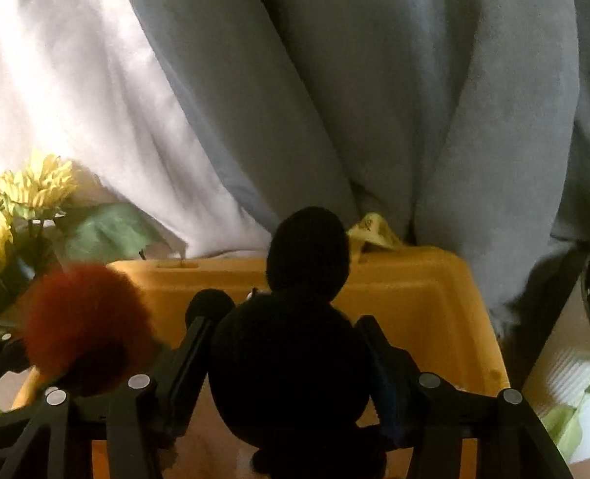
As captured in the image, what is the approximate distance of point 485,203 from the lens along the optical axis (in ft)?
0.528

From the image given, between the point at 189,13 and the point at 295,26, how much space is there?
0.205 ft

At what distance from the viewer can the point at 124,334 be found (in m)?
0.125

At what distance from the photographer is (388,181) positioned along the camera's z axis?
21.4 centimetres

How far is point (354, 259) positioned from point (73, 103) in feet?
0.860

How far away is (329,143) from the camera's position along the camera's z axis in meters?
0.194

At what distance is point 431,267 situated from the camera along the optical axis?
0.179 meters

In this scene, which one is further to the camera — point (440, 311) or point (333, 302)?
point (333, 302)

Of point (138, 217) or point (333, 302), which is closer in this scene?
point (333, 302)

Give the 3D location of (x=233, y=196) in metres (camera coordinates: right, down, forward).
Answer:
(-0.066, -0.047, 0.320)

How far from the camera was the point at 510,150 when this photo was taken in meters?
0.128

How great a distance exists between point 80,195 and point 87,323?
19.6 cm

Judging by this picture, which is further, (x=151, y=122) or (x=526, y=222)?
(x=151, y=122)

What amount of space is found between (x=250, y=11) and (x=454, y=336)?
0.213m

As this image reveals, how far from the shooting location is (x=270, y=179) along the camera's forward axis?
8.60 inches

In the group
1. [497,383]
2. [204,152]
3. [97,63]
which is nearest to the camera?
[497,383]

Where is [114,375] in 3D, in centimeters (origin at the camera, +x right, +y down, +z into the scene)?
(-8.3, 6.3, 11.1)

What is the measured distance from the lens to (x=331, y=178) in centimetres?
21.1

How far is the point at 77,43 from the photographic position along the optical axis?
17.1cm

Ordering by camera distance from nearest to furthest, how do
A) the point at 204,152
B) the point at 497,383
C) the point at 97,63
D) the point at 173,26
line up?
the point at 497,383 → the point at 173,26 → the point at 97,63 → the point at 204,152

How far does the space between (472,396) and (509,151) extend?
128 mm

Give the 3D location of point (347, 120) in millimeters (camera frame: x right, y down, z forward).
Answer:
(35, -77, 184)

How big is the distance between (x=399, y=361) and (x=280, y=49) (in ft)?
0.539
